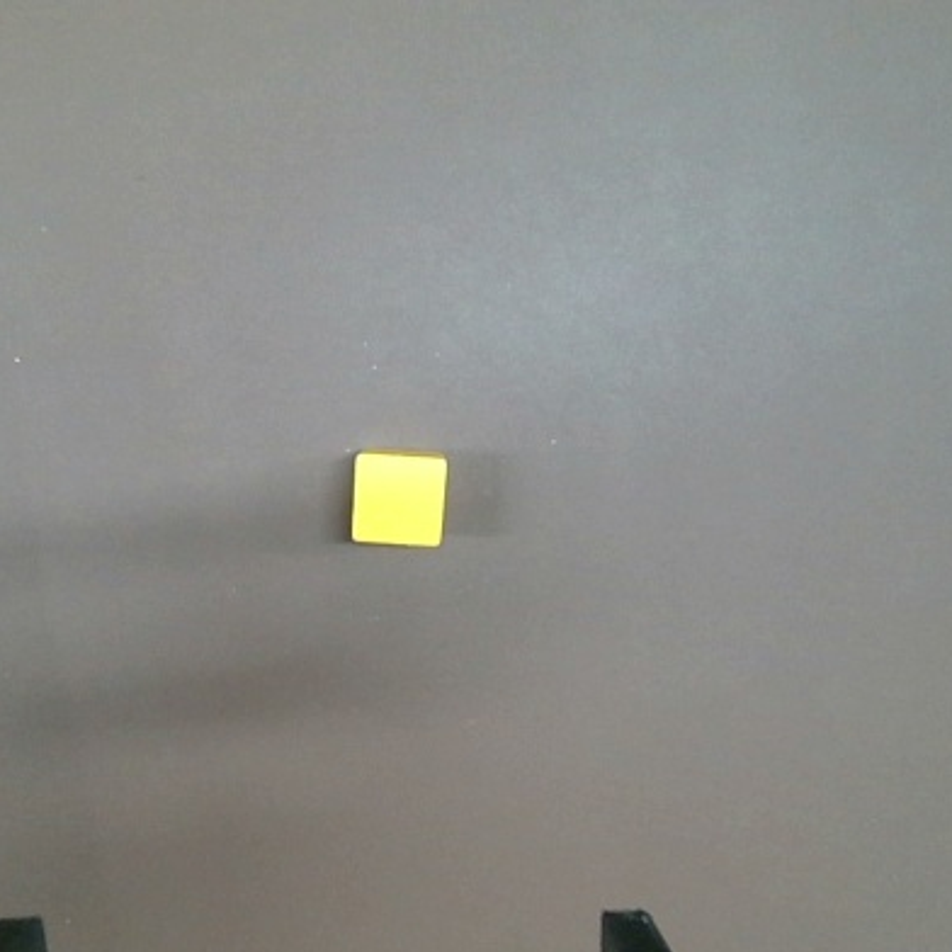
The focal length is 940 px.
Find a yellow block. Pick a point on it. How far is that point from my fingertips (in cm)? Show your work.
Where the fingertips would meet: at (325, 928), depth ~ 16.4 cm
Yellow block: at (399, 486), depth ~ 52.6 cm
Forward = object depth - fingertip depth = 52.6 - 16.4 = 36.2 cm
Right of the fingertips ~ 1.8 cm
Down from the fingertips ~ -11.5 cm
Distance = sqrt(forward**2 + right**2 + down**2) = sqrt(36.2**2 + 1.8**2 + (-11.5)**2) = 38.0 cm
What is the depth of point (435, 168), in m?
0.528
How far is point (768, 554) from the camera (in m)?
0.568
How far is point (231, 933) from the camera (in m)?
0.638
